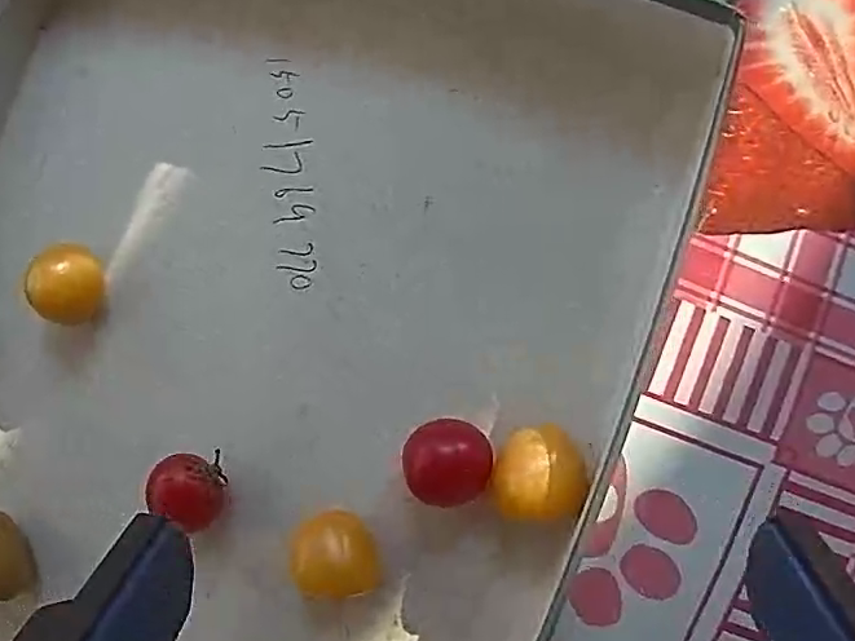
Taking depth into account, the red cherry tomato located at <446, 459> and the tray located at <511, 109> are 0.087 metres apart.
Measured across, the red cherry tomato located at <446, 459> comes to 0.021 metres.
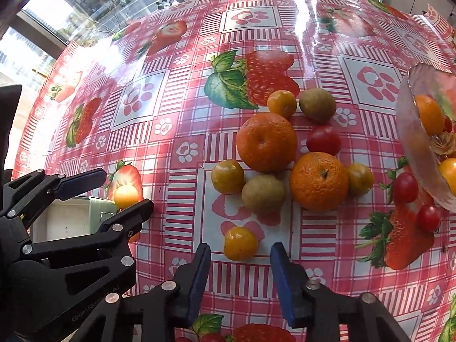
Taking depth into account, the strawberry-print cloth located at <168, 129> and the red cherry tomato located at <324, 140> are 0.132 metres apart.
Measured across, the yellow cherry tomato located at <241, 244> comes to 0.021 metres.
